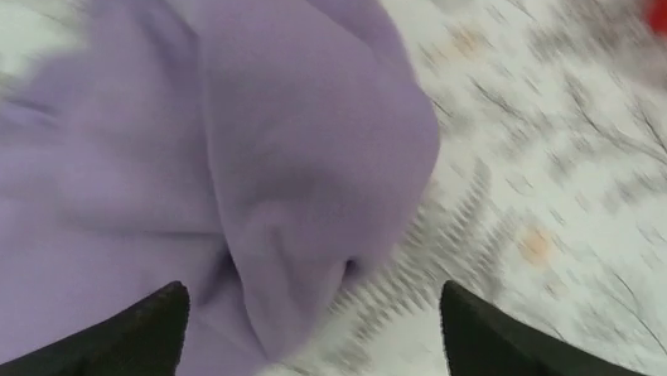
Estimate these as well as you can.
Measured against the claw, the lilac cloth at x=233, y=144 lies left.
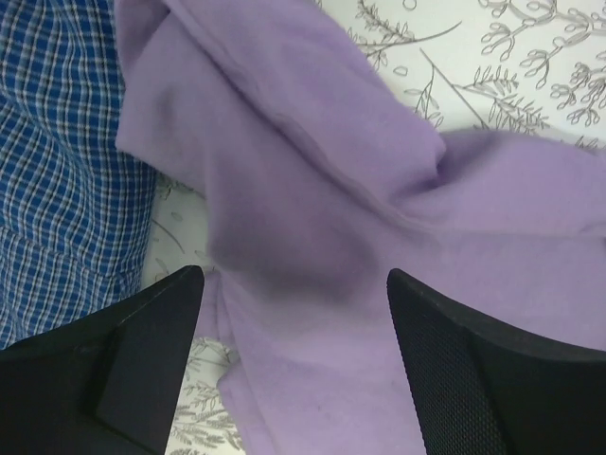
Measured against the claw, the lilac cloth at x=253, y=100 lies left.
